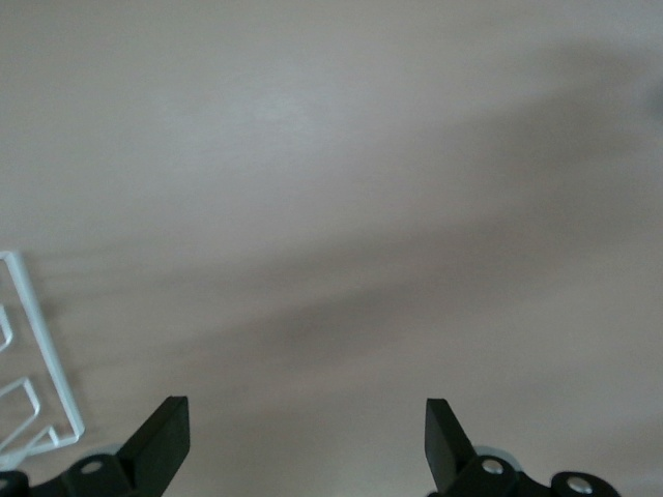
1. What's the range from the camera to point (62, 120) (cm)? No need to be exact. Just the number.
41
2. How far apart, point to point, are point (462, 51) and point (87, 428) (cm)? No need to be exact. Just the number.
61
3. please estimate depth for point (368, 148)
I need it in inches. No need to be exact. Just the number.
17
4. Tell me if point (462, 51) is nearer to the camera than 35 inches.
Yes
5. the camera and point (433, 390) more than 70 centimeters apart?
No
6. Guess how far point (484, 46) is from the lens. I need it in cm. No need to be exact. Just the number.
44
